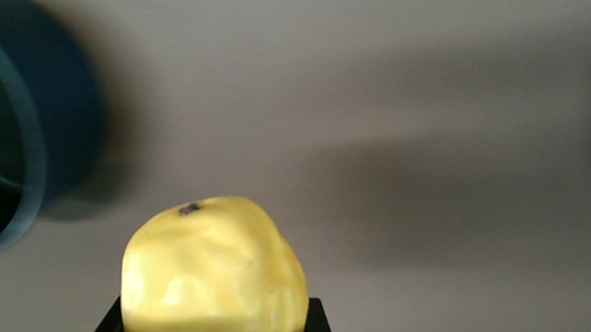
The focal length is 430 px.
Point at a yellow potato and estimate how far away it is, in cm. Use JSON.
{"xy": [214, 287], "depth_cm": 12.9}
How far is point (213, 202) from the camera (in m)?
0.15
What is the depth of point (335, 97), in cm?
27.9
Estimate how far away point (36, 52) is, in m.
0.26
